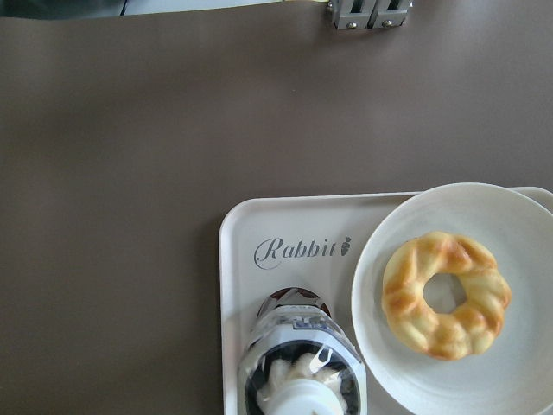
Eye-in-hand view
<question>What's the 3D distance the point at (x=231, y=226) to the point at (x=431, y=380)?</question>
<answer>Roughly 22.0 cm.</answer>
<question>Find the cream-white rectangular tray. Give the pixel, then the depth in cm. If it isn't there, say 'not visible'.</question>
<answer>(x=285, y=221), 36.2 cm</answer>
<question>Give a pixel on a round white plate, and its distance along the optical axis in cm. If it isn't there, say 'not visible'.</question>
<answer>(x=518, y=216), 34.1 cm</answer>
